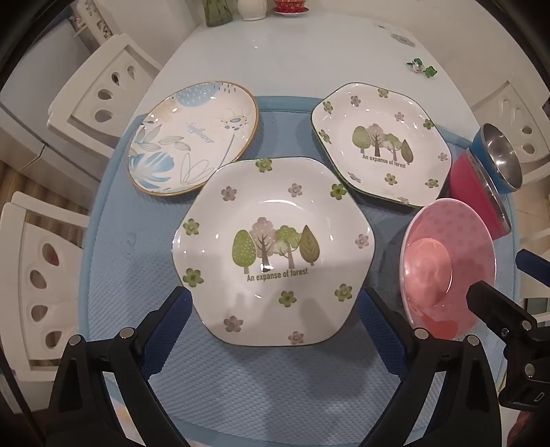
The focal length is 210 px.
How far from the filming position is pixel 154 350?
0.216ft

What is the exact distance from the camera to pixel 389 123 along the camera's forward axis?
232 mm

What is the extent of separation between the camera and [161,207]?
234 mm

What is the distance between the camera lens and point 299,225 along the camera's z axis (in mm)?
209

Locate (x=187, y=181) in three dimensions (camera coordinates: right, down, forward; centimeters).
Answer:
(-10.0, -5.7, 23.1)

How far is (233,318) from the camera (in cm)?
18.4

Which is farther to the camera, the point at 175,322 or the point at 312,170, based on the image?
the point at 312,170

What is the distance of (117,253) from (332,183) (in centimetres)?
27.6

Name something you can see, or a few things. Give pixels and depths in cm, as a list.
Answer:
- hexagonal tree-print plate (271, 250): 20.6 cm
- matching plate (382, 144): 22.6 cm
- blue mat (137, 261): 22.0 cm
- oval blue-leaf plate (193, 137): 25.1 cm

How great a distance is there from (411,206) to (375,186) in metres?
0.047

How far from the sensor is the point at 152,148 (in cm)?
25.2

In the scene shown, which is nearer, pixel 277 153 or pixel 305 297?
pixel 305 297

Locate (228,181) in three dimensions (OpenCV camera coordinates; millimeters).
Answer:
(-45, -49, 207)

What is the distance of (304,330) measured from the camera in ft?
0.597

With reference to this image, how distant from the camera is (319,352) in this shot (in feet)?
0.583

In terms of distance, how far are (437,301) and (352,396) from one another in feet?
0.455

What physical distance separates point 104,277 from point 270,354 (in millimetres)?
239

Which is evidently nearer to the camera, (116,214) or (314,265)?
(314,265)
